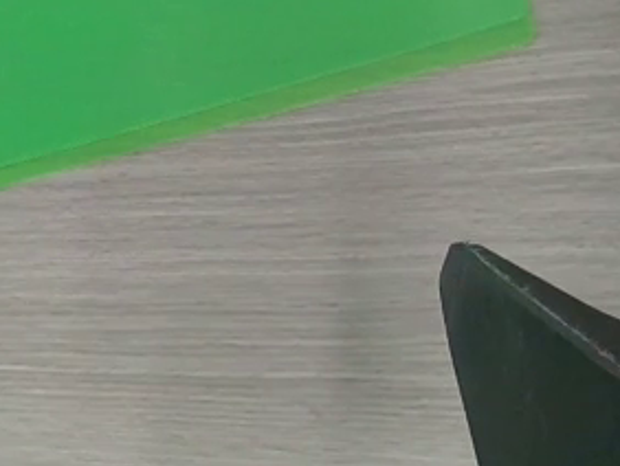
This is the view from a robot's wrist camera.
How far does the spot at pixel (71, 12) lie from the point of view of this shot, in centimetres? about 44.9 centimetres
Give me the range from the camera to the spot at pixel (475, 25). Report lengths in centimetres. about 39.5 centimetres
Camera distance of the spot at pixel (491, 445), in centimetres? about 13.2 centimetres
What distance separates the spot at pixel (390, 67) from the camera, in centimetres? about 40.1 centimetres
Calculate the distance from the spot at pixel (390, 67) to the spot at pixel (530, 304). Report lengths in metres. about 0.297 metres
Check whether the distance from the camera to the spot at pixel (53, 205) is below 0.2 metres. no
